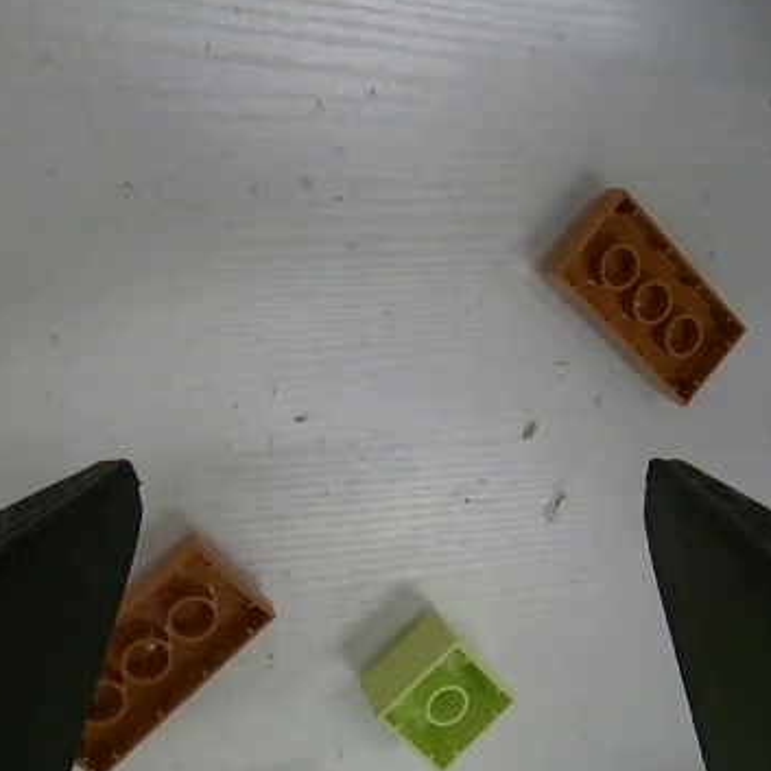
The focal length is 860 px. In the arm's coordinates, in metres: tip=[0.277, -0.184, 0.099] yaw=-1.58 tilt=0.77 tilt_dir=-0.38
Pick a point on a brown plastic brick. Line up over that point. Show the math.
Brown plastic brick: pixel (619, 265)
Going straight down, the gripper lands at: (288, 387)
Offset right in the picture ≈ 0.097 m
Offset up in the picture ≈ 0.031 m
Picture right, in the arm's axes = (cos(yaw), sin(yaw)) = (cos(-1.58), sin(-1.58)) = (-0.009, -1.000)
Picture up, in the arm's axes = (-sin(yaw), cos(yaw)) = (1.000, -0.009)
Move = offset right × picture right + offset up × picture up = 0.097 × (-0.009, -1.000) + 0.031 × (1.000, -0.009) = (0.030, -0.097) m
Goal = tip + move = (0.277, -0.184) + (0.030, -0.097) = (0.307, -0.281) m
Length of the move = √(0.030² + (-0.097)²) = 0.102 m
Already lined up (within 0.02 m)? 0.102 ≥ 0.02, so no
